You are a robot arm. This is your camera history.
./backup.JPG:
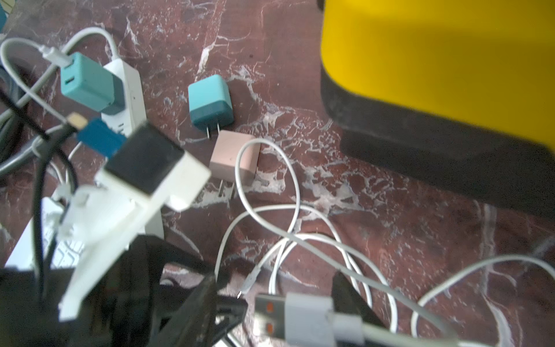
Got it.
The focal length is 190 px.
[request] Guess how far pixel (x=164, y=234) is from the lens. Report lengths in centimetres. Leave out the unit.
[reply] 21.7
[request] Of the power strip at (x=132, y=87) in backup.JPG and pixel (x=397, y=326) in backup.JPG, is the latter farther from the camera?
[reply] No.
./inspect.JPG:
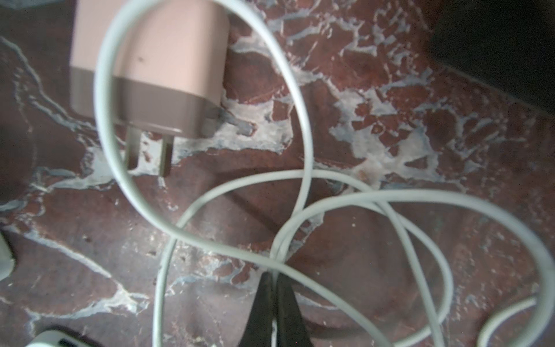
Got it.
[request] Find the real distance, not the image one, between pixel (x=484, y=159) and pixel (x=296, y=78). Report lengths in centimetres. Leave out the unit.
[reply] 9.4
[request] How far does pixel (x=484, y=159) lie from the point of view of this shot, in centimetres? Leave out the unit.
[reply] 9.1
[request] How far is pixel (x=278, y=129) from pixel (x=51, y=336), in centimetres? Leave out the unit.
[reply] 15.2
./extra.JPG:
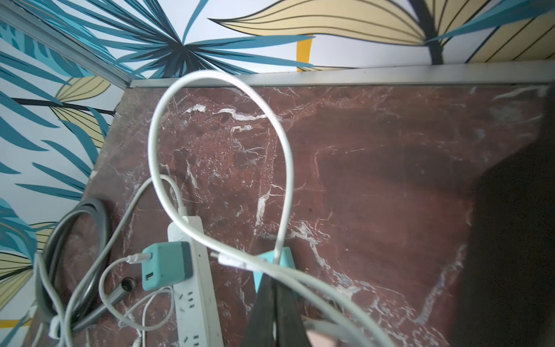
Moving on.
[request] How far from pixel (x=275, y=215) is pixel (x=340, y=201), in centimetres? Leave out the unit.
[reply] 7.7
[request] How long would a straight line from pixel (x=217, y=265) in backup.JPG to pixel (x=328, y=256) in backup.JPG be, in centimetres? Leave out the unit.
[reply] 10.8
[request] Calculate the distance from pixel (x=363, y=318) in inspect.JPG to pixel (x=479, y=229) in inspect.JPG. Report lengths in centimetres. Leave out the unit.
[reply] 7.1
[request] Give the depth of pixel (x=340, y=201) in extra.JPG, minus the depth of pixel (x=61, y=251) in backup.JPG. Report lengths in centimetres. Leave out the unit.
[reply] -3.2
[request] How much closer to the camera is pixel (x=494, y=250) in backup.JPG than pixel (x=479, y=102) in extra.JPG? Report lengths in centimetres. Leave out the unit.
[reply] 2.7
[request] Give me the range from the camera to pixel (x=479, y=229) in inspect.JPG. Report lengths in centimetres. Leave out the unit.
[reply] 9.6
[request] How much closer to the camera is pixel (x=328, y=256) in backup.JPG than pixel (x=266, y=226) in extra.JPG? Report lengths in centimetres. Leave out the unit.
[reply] 6.1
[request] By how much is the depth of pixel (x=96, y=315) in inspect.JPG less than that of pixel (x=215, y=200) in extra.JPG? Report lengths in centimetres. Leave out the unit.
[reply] 18.0
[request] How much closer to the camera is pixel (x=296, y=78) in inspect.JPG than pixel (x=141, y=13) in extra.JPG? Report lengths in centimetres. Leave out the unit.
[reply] 20.1
